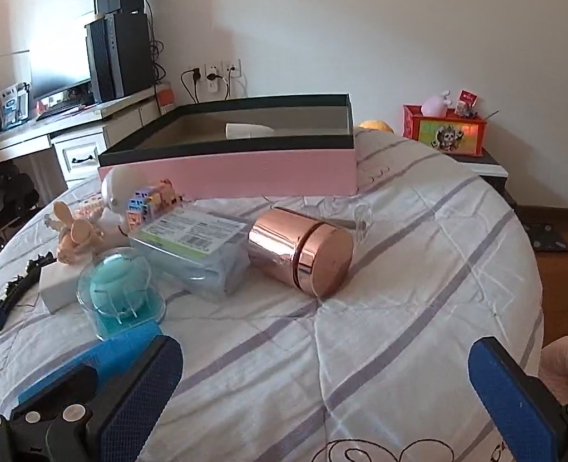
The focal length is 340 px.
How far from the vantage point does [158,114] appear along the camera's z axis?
1425 millimetres

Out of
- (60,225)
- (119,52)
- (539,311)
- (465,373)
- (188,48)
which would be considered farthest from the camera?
(188,48)

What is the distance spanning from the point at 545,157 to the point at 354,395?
182.9 cm

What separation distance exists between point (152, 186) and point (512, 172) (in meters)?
1.73

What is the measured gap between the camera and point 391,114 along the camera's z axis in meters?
1.42

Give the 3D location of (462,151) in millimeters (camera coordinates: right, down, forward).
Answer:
(717, -333, 1236)

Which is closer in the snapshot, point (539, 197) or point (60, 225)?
point (60, 225)

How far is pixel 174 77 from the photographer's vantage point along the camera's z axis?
146.2 cm

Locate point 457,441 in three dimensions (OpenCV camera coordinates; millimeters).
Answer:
(75, 94, 118)

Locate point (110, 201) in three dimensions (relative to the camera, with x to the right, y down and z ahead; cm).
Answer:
(-14.2, -2.5, 25.5)

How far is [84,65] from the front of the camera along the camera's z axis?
1.33m

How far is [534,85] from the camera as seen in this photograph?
1.20 m

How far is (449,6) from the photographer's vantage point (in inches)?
44.09

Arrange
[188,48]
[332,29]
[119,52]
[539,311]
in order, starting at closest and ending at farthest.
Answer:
[539,311], [119,52], [332,29], [188,48]

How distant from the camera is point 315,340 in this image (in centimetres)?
17.4

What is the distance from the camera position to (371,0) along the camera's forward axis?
1.18m

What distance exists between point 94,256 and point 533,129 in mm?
1798

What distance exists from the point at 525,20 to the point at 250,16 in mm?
1256

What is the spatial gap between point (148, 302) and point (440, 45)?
4.991 feet

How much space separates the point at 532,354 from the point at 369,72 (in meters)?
1.43

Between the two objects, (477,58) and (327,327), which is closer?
(327,327)

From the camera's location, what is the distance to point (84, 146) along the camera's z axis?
1.11 metres

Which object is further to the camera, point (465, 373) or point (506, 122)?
point (506, 122)
